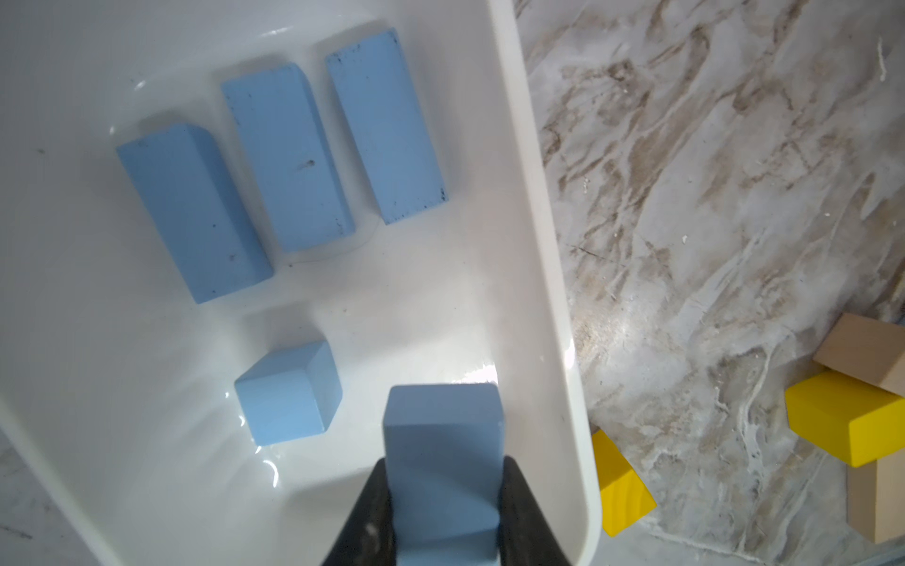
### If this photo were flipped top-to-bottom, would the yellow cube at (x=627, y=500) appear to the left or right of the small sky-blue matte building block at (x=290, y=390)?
right

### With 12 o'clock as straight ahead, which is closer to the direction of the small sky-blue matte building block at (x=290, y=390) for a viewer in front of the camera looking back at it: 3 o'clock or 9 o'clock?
3 o'clock

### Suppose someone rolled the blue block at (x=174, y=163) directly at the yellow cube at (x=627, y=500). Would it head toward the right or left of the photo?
right

